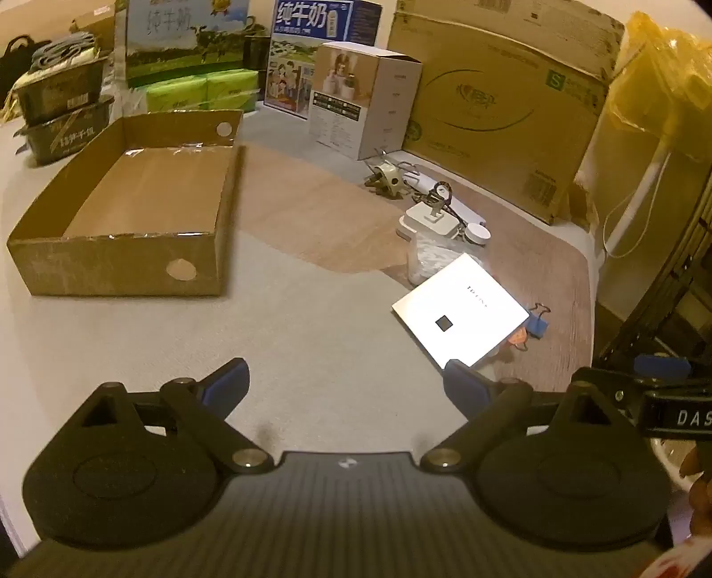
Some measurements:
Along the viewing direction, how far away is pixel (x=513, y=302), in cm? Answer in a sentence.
The distance between the camera and pixel (x=513, y=302) comes out to 25.8 centimetres.
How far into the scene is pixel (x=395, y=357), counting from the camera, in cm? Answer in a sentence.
In this image, the depth of pixel (x=395, y=357) is roughly 25.8 centimetres.
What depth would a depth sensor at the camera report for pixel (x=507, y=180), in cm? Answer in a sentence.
The distance between the lens and pixel (x=507, y=180) is 51.0 centimetres.
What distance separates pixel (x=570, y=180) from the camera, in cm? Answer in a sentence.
Pixel (x=570, y=180) sits 43.6 centimetres from the camera.
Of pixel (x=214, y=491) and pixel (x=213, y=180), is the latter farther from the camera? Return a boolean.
true
